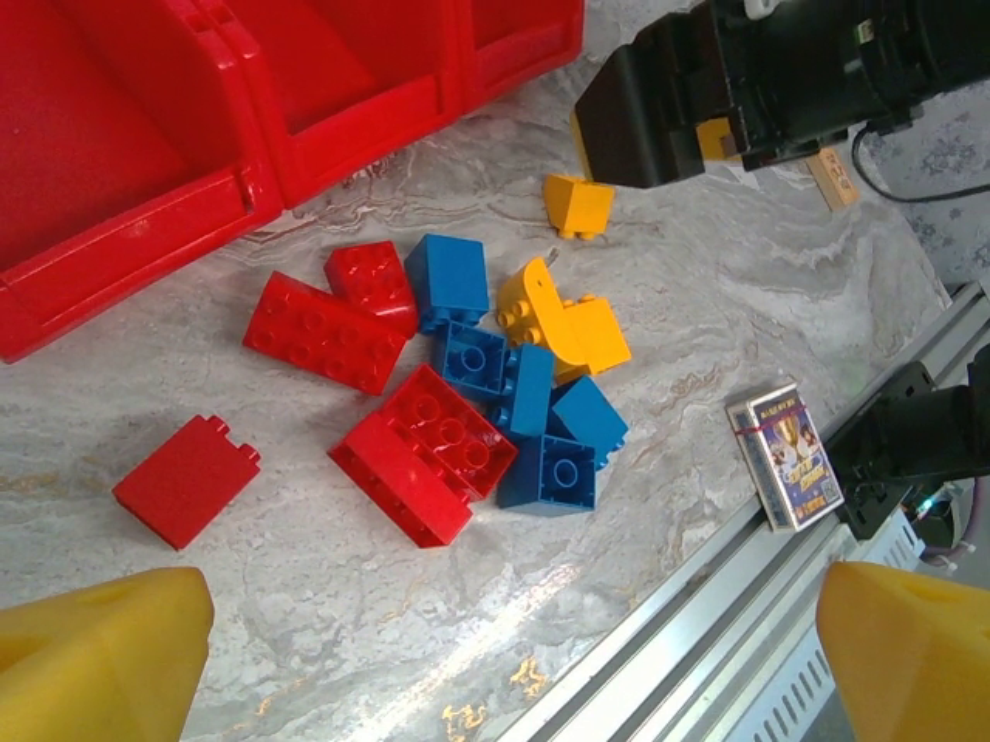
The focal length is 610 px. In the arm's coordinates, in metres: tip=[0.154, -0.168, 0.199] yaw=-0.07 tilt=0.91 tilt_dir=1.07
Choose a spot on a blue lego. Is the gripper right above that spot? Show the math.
Blue lego: at (444, 266)
Spot straight below the gripper: (293, 594)
Offset right in the image: about 0.049 m
Offset up in the image: about 0.152 m
Image right, in the arm's axes = (cos(yaw), sin(yaw)) = (cos(-0.07), sin(-0.07)) = (0.998, -0.070)
Image up, in the arm's axes = (-sin(yaw), cos(yaw)) = (0.070, 0.998)
Move = offset right * image right + offset up * image up = 0.049 * (0.998, -0.070) + 0.152 * (0.070, 0.998) = (0.060, 0.148) m
New position = tip + move = (0.154, -0.168) + (0.060, 0.148) = (0.214, -0.020) m
Distance to move = sqrt(0.060^2 + 0.148^2) = 0.160 m
Lined up (within 0.02 m)? 0.160 >= 0.02, so no
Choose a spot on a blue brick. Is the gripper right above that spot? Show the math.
Blue brick: at (517, 416)
Spot straight below the gripper: (293, 594)
Offset right in the image: about 0.090 m
Offset up in the image: about 0.081 m
Image right, in the arm's axes = (cos(yaw), sin(yaw)) = (cos(-0.07), sin(-0.07)) = (0.998, -0.070)
Image up, in the arm's axes = (-sin(yaw), cos(yaw)) = (0.070, 0.998)
Move = offset right * image right + offset up * image up = 0.090 * (0.998, -0.070) + 0.081 * (0.070, 0.998) = (0.095, 0.075) m
New position = tip + move = (0.154, -0.168) + (0.095, 0.075) = (0.249, -0.093) m
Distance to move = sqrt(0.095^2 + 0.075^2) = 0.121 m
Lined up (within 0.02 m)? 0.121 >= 0.02, so no
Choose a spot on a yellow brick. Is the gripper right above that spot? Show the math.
Yellow brick: at (579, 204)
Spot straight below the gripper: (293, 594)
Offset right in the image: about 0.137 m
Offset up in the image: about 0.223 m
Image right, in the arm's axes = (cos(yaw), sin(yaw)) = (cos(-0.07), sin(-0.07)) = (0.998, -0.070)
Image up, in the arm's axes = (-sin(yaw), cos(yaw)) = (0.070, 0.998)
Move = offset right * image right + offset up * image up = 0.137 * (0.998, -0.070) + 0.223 * (0.070, 0.998) = (0.152, 0.213) m
New position = tip + move = (0.154, -0.168) + (0.152, 0.213) = (0.306, 0.045) m
Distance to move = sqrt(0.152^2 + 0.213^2) = 0.262 m
Lined up (within 0.02 m)? 0.262 >= 0.02, so no
